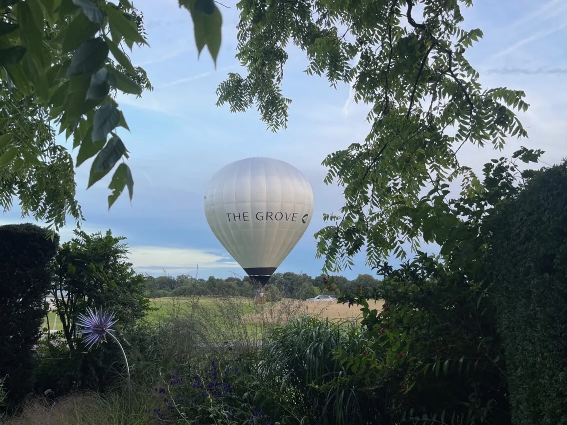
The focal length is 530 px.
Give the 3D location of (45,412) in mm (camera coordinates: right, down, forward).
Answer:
(-2347, 1973, 5168)

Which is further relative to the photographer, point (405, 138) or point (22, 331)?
point (22, 331)

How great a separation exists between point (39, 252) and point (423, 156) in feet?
17.2

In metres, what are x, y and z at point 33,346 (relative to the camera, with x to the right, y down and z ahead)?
(-3.46, 1.86, 7.23)

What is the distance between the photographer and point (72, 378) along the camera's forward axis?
7.31 m

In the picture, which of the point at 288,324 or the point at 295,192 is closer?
the point at 288,324

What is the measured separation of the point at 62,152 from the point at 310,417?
350cm

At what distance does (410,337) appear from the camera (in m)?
3.45

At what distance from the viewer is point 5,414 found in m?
5.97

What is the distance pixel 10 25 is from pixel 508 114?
13.6ft

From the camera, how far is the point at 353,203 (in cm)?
481

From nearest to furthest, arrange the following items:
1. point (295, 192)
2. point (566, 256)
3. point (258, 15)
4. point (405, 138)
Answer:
1. point (566, 256)
2. point (405, 138)
3. point (258, 15)
4. point (295, 192)

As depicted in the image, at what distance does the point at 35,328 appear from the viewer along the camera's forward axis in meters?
7.05

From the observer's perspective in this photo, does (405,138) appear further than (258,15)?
No

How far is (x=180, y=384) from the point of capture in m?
4.94

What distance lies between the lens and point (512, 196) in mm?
3085

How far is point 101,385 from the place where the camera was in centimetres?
744

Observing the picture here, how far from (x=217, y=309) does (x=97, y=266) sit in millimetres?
2236

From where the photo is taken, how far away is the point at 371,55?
518 centimetres

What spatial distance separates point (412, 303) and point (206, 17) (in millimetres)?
2877

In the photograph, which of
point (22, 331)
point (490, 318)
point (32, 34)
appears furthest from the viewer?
point (22, 331)

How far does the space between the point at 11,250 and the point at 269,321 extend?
3.57 meters

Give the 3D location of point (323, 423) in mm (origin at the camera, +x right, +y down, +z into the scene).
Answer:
(327, 1753, 4403)
